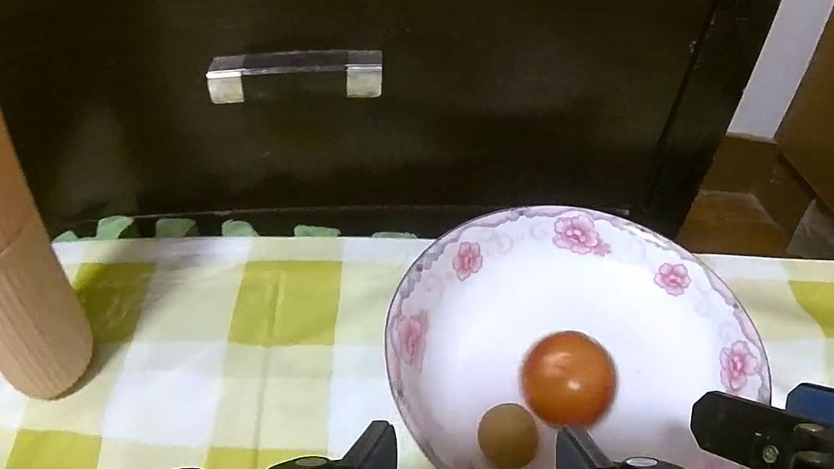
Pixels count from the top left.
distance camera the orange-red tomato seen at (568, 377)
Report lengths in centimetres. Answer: 25.1
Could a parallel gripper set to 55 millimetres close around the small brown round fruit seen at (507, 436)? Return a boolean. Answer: true
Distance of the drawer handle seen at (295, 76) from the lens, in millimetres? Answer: 262
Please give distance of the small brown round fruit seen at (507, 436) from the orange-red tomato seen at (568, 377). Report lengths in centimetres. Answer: 3.8
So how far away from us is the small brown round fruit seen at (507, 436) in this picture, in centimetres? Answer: 23.8
